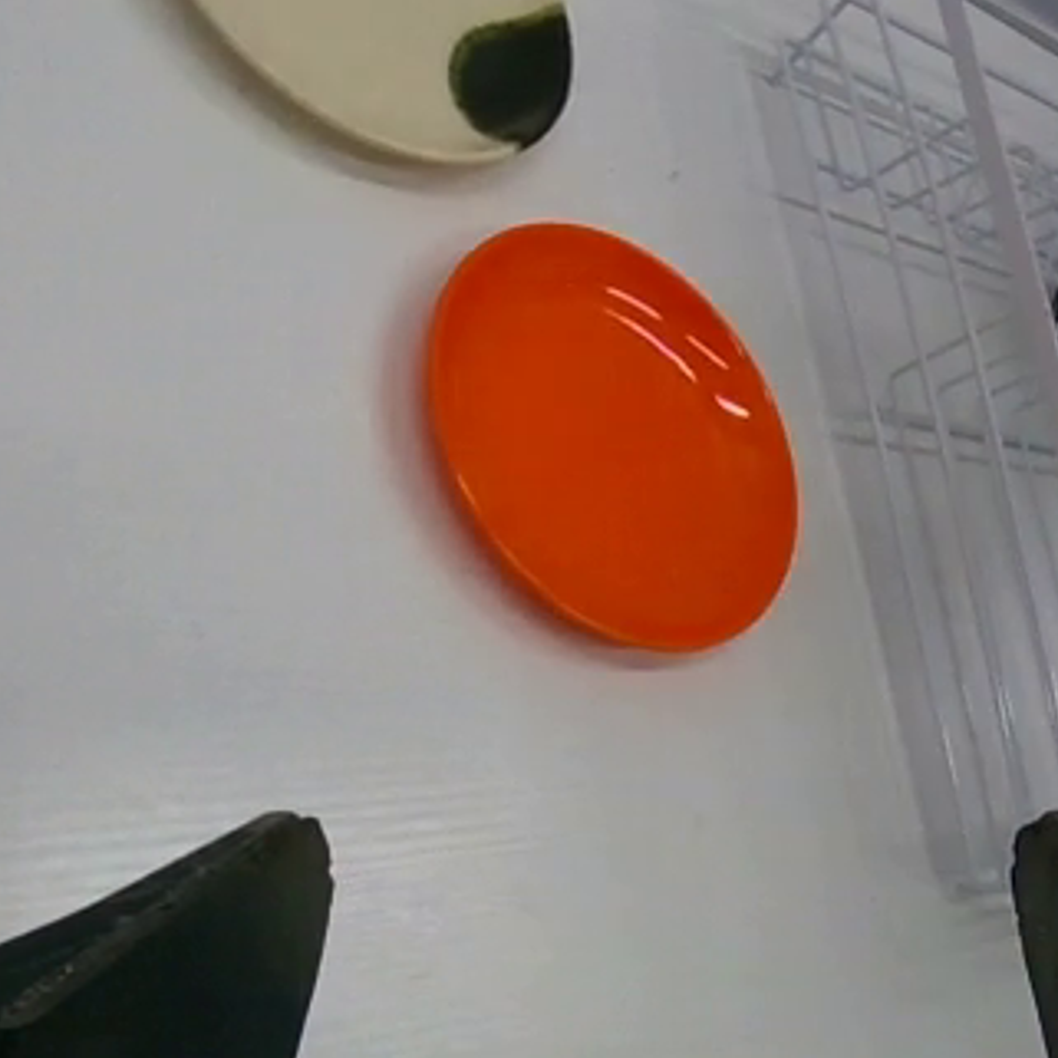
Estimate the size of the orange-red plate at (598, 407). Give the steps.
Physical size ~ 14.8 cm
Edges: (494, 242), (731, 638)
Size in the image = sqrt((731 - 494)**2 + (638 - 242)**2) = 462 px
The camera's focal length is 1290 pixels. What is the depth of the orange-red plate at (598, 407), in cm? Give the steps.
Depth = focal length * physical size / size in the image = 1290 * 14.8 / 462 = 41.3 cm
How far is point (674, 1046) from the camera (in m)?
0.387
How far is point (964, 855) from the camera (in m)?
0.505
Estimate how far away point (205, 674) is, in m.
0.321
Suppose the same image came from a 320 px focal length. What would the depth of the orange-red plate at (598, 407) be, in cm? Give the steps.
Depth = focal length * physical size / size in the image = 320 * 14.8 / 462 = 10.3 cm
